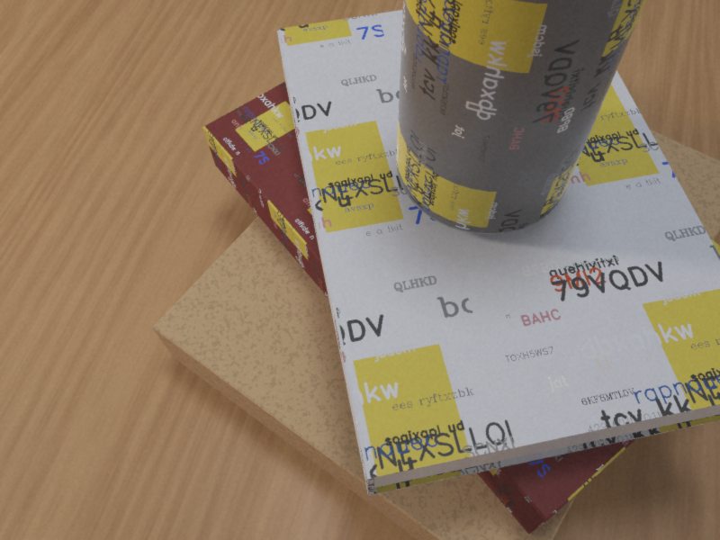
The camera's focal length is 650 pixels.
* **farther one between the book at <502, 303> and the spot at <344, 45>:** the spot at <344, 45>
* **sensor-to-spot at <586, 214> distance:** 24.4 centimetres
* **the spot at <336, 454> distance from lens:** 25.8 centimetres
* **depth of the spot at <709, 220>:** 30.9 centimetres
